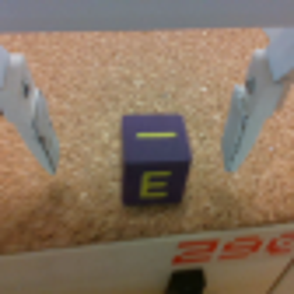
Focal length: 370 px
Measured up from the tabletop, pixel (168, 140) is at 0.036 meters.
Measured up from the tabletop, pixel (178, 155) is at 0.036 meters.
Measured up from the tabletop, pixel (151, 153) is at 0.036 meters.
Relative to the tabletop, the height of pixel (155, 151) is 0.036 meters.
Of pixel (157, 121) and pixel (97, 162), pixel (97, 162) is lower.
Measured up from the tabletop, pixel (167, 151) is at 0.036 meters.
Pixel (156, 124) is 0.037 meters above the tabletop.
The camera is 0.170 meters above the tabletop.
